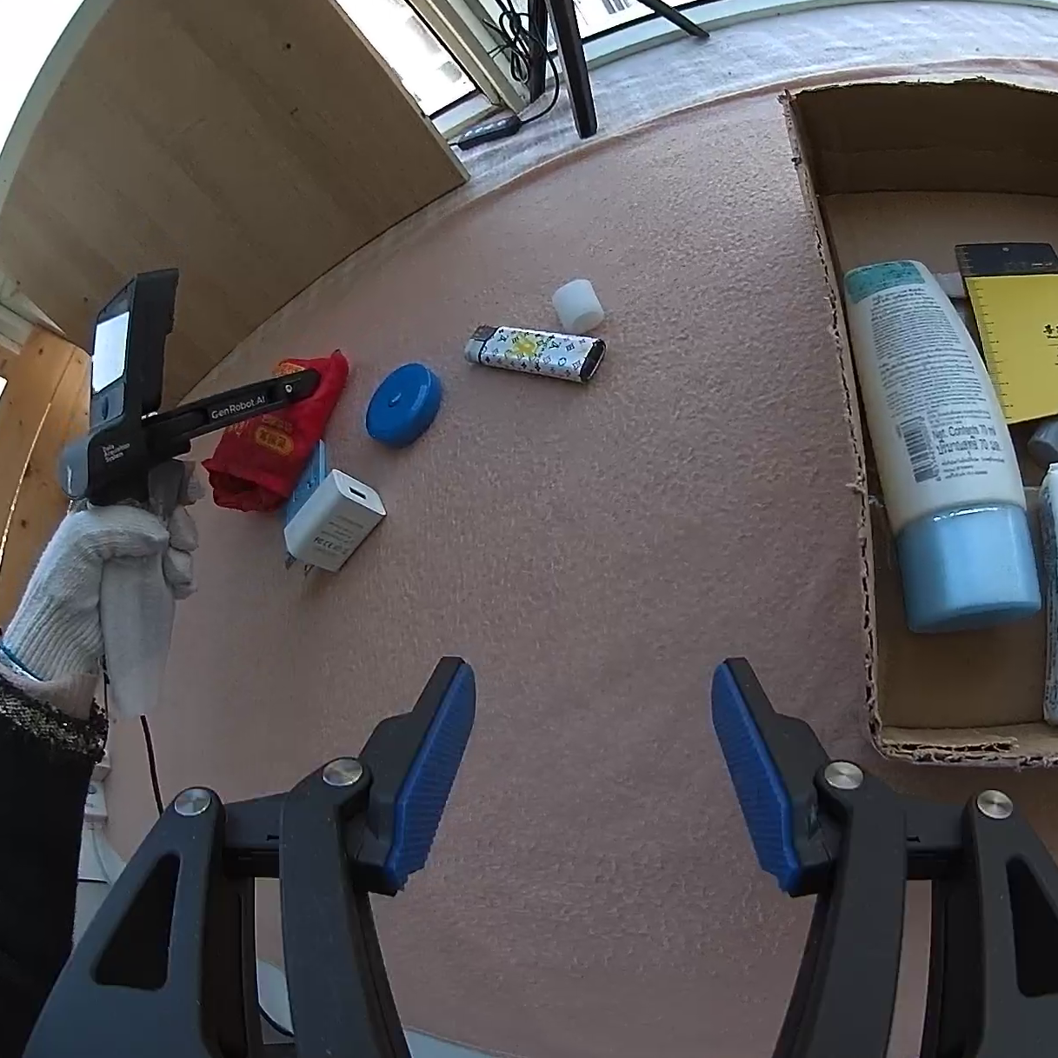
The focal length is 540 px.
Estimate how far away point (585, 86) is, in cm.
29.9
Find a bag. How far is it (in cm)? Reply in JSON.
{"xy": [275, 442], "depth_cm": 29.7}
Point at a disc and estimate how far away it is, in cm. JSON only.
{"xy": [403, 403], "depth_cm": 27.7}
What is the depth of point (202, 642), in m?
0.335
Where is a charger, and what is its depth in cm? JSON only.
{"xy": [335, 522], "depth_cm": 25.4}
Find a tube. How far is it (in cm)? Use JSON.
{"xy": [936, 442], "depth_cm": 13.2}
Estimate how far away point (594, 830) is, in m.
0.175
